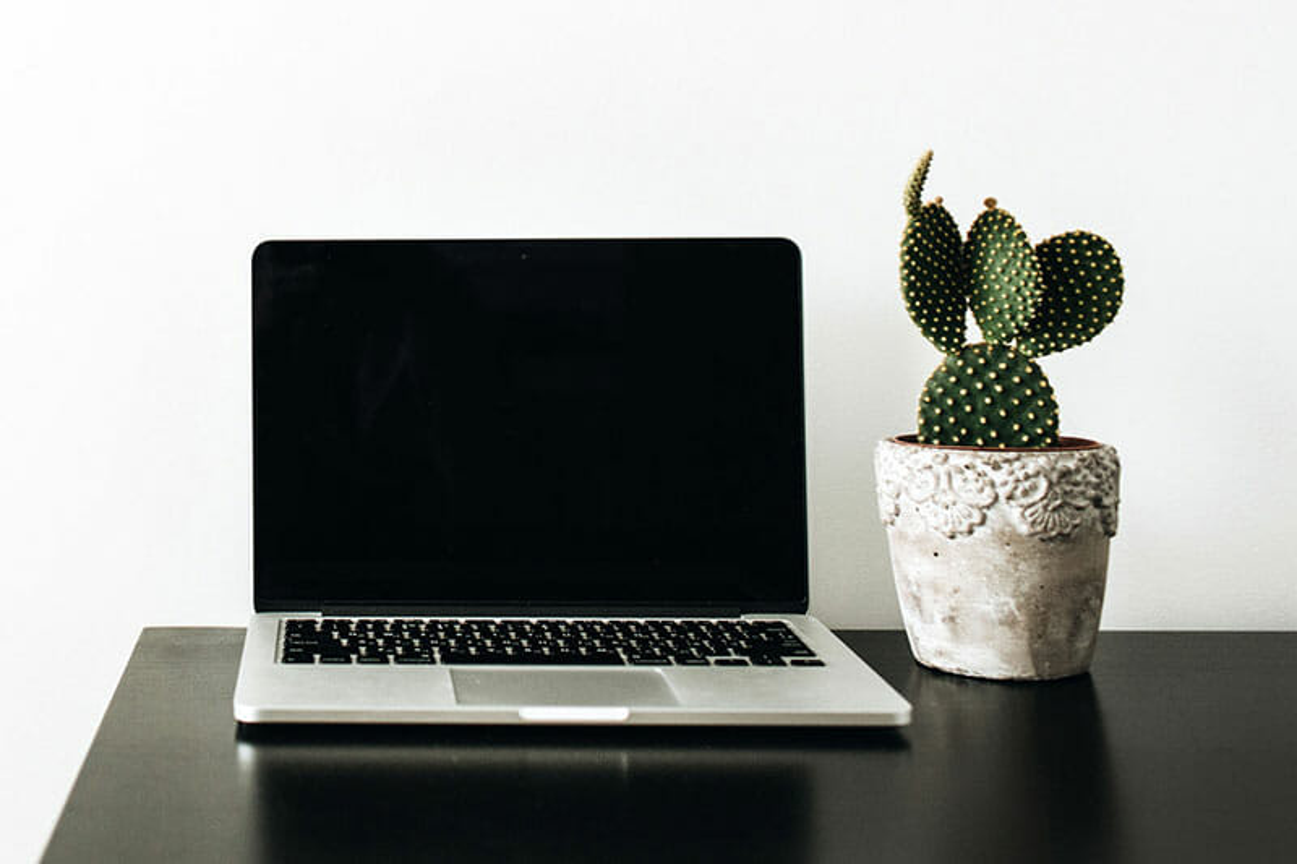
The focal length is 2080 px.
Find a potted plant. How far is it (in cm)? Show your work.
Position in the image: (1001, 448)
Opposite edges: (991, 200), (1001, 676)
Size in pixels = sqrt((1001 - 991)^2 + (676 - 200)^2) = 476 px
True size ≈ 24.4 cm
Distance from the camera = focal length * true size / size in pixels = 2080 * 24.4 / 476 = 106.6 cm
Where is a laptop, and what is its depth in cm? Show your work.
Position in the image: (535, 487)
Opposite edges: (253, 438), (803, 535)
Size in pixels = sqrt((803 - 253)^2 + (535 - 438)^2) = 558 px
True size ≈ 30.5 cm
Distance from the camera = focal length * true size / size in pixels = 2080 * 30.5 / 558 = 113.7 cm
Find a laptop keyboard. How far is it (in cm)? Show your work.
Position in the image: (539, 642)
Opposite edges: (286, 642), (821, 662)
Size in pixels = sqrt((821 - 286)^2 + (662 - 642)^2) = 535 px
True size ≈ 27.4 cm
Distance from the camera = focal length * true size / size in pixels = 2080 * 27.4 / 535 = 106.5 cm
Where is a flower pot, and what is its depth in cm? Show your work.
Position in the image: (1001, 551)
Opposite edges: (945, 448), (1062, 675)
Size in pixels = sqrt((1062 - 945)^2 + (675 - 448)^2) = 255 px
True size ≈ 13.0 cm
Distance from the camera = focal length * true size / size in pixels = 2080 * 13.0 / 255 = 106.0 cm
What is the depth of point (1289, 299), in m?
1.226
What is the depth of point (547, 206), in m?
1.208
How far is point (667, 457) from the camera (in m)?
1.144
